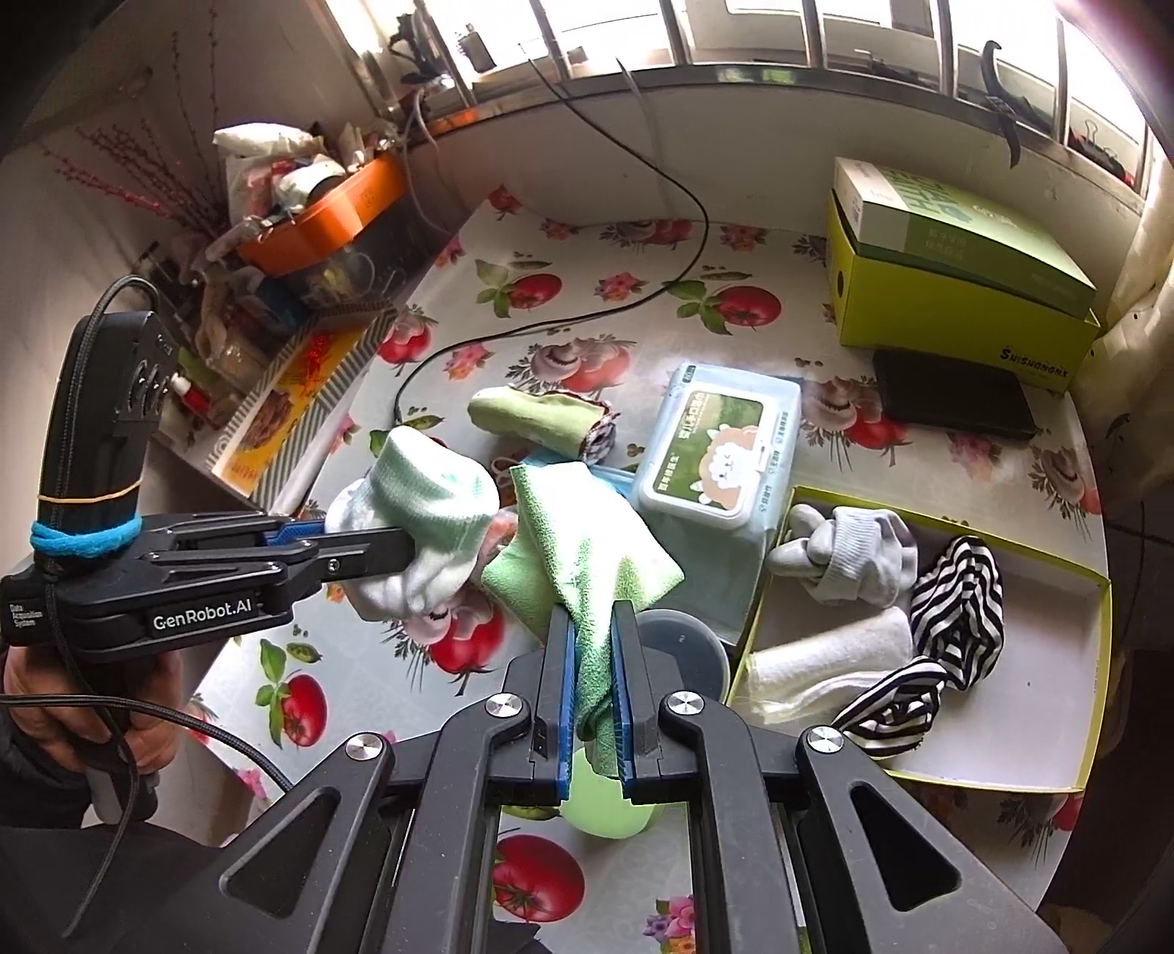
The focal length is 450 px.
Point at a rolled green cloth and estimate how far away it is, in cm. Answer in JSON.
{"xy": [536, 419], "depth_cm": 32.1}
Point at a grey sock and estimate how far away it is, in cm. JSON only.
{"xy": [852, 551], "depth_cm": 21.4}
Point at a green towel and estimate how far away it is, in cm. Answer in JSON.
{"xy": [580, 544], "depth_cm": 12.2}
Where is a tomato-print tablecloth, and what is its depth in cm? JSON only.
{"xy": [632, 243], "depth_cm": 49.9}
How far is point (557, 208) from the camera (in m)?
0.52
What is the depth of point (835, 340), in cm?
34.8
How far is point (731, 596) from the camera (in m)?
0.24
